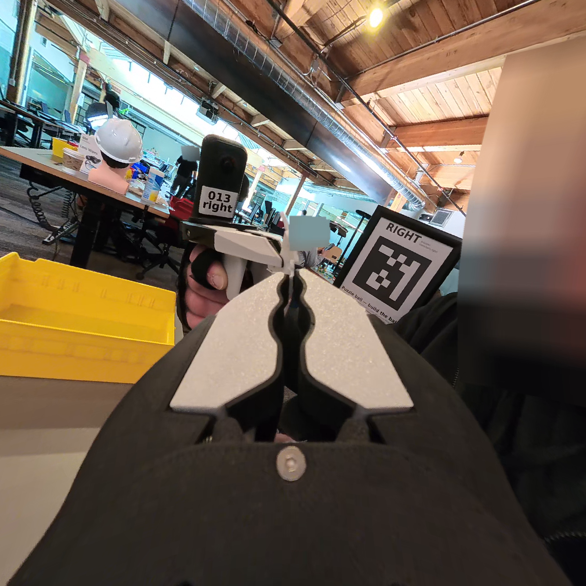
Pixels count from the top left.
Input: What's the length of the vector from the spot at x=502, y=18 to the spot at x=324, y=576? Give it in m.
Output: Approximately 3.658 meters.
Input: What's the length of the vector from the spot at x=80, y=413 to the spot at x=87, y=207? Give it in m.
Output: Approximately 1.570 meters.
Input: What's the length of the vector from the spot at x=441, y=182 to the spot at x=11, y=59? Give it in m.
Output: Approximately 8.845 meters.
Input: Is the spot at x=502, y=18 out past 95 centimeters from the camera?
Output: Yes.
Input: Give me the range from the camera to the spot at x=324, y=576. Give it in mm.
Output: Approximately 37 millimeters.
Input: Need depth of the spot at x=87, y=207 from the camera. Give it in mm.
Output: Approximately 1447 millimeters.
